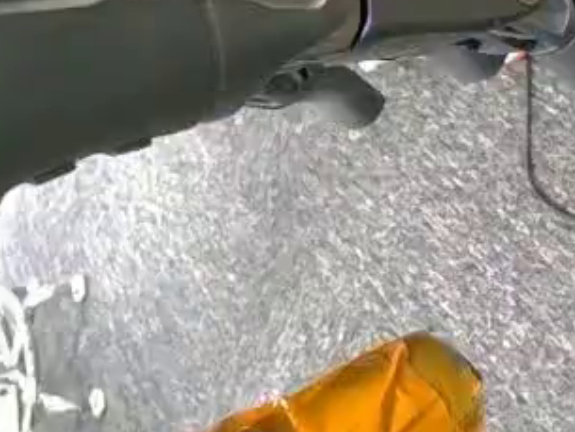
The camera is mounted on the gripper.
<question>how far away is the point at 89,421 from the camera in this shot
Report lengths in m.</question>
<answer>It's roughly 1.379 metres from the lens.</answer>
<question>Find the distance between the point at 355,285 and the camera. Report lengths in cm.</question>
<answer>Around 87.2 centimetres.</answer>
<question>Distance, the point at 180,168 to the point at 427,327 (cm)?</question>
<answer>Somewhere around 50.6 centimetres.</answer>
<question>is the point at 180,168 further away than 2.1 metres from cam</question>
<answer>no</answer>
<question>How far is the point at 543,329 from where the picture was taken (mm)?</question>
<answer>I'd estimate 666 millimetres.</answer>
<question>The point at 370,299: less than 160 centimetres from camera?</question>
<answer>yes</answer>
